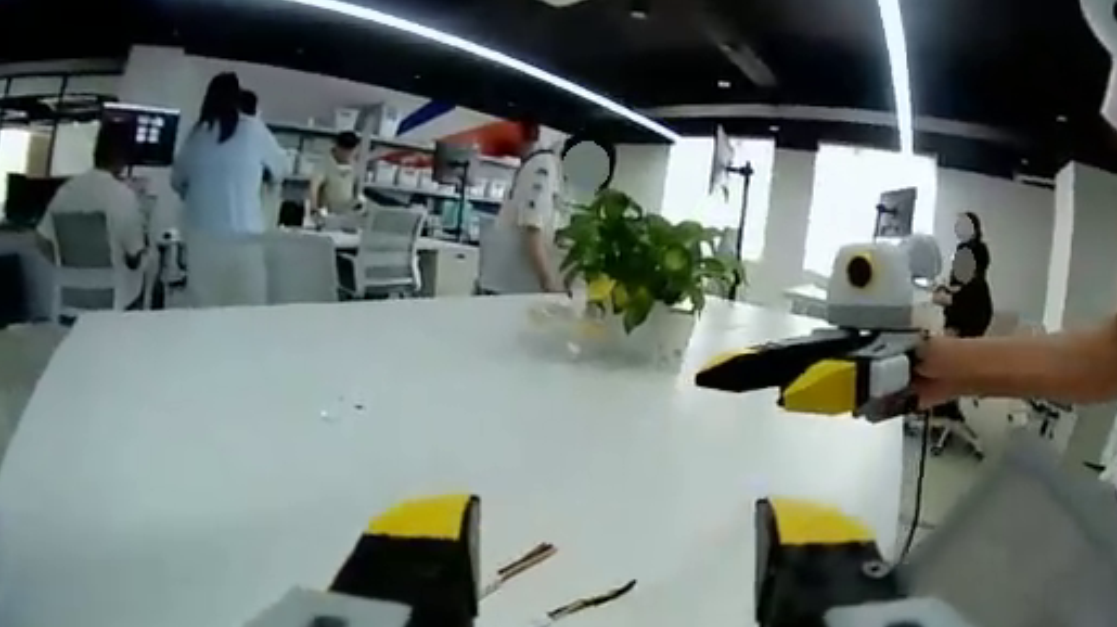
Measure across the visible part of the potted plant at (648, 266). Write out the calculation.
True size ≈ 33.0 cm
Edge pixels: (573, 211), (701, 305)
Apparent size = √((701 - 573)² + (305 - 211)²) = 159 px
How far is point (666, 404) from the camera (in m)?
0.694
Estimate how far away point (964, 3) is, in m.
2.061
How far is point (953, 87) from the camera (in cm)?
328.5
